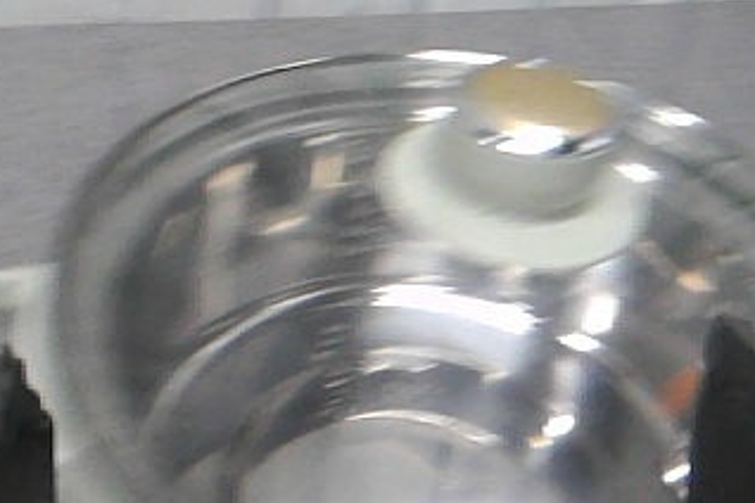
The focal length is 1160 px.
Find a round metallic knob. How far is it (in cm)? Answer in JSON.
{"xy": [530, 138], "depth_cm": 28.4}
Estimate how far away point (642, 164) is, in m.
0.395
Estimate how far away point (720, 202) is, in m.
0.378
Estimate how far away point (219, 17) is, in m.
0.715
